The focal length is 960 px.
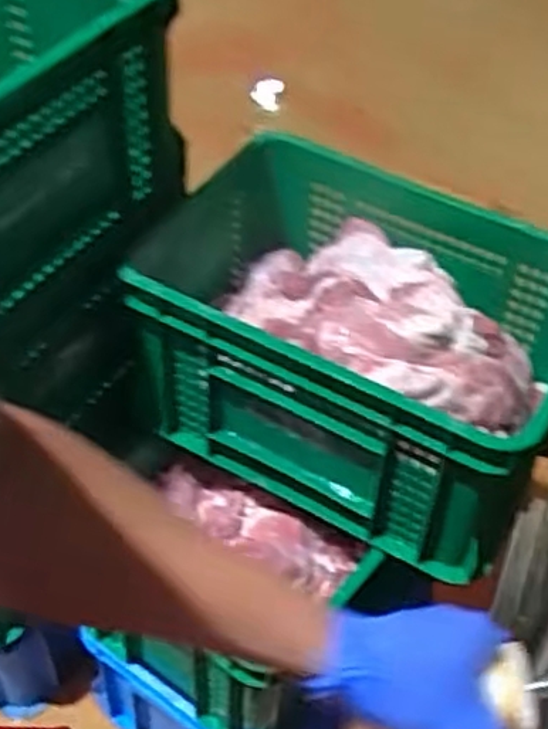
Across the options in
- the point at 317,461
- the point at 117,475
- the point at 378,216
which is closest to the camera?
the point at 117,475

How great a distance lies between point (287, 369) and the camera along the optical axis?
3.451ft

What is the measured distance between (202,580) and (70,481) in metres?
0.082

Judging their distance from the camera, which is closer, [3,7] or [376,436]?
[376,436]

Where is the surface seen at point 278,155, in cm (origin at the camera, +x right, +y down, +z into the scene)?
(0.6, -26.2, 123.4)

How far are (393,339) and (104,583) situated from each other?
0.726 metres

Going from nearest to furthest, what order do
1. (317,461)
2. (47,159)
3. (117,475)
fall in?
1. (117,475)
2. (47,159)
3. (317,461)

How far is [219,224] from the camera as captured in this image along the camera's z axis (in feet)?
4.227

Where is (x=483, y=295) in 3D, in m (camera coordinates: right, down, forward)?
(0.275, -0.089, 1.266)

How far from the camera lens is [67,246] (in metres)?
1.097

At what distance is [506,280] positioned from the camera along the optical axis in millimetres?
1232

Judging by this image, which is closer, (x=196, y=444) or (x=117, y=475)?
(x=117, y=475)

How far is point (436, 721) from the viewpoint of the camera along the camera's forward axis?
18.87 inches

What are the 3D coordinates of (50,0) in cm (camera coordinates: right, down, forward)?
(-26.5, -42.9, 118.1)

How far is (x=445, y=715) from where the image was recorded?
1.578ft

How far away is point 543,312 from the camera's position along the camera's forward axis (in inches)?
48.59

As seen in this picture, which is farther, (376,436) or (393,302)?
(393,302)

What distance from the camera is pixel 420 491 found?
1.050 m

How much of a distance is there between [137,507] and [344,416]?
604mm

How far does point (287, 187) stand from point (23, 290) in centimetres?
38.8

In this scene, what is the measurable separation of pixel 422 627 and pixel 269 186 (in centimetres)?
85.0

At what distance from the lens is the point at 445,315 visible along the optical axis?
1.162 metres

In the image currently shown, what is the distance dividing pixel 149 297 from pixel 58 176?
16.0cm
